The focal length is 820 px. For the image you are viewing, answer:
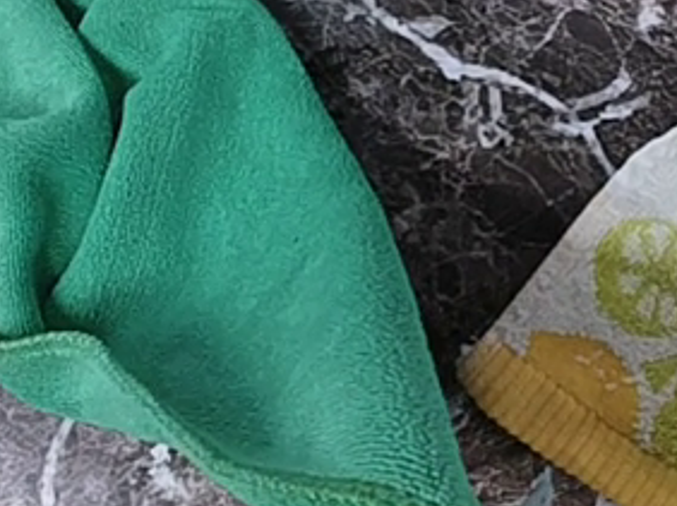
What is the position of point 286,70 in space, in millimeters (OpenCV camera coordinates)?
(-16, -55, 247)

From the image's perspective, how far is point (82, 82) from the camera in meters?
0.243

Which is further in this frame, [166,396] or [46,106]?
[46,106]

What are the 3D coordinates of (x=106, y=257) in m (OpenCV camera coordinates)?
(-0.065, 0.002, 0.227)

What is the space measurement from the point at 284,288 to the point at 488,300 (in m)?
0.066

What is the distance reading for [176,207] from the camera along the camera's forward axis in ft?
0.763

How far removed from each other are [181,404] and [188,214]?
5.7 centimetres

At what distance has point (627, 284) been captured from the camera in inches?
9.05

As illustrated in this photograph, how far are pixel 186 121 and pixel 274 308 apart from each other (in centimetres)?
6.5

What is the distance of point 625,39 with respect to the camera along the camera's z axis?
254 millimetres

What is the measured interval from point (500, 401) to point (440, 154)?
0.079 m

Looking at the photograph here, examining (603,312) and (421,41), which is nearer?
(603,312)

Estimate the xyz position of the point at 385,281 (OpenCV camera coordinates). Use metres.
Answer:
(0.011, 0.007, 0.201)

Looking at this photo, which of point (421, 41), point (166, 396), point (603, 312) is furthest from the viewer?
point (421, 41)

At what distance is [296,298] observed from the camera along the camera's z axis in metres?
0.210

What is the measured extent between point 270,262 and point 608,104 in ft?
0.392

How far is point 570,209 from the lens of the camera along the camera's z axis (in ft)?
0.806

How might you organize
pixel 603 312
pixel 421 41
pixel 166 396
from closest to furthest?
pixel 166 396
pixel 603 312
pixel 421 41

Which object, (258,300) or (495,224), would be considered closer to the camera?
(258,300)

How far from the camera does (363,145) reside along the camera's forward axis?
0.843 feet

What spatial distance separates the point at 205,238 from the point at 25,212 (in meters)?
0.054

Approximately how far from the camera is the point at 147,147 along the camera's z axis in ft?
0.767

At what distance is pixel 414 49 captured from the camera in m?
0.262
